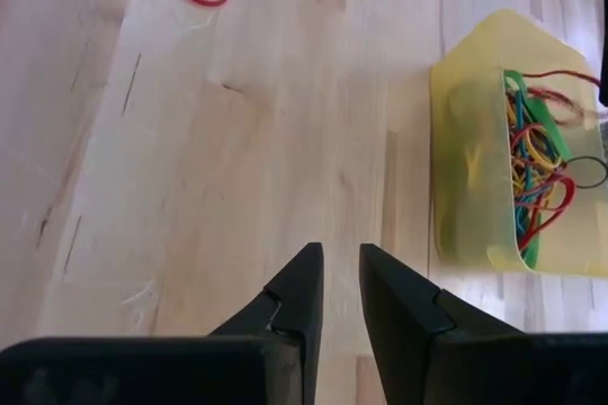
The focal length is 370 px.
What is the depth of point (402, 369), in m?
0.07
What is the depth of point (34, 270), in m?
0.15
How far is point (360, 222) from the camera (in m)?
0.24
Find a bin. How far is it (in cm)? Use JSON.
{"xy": [468, 146], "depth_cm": 25.3}
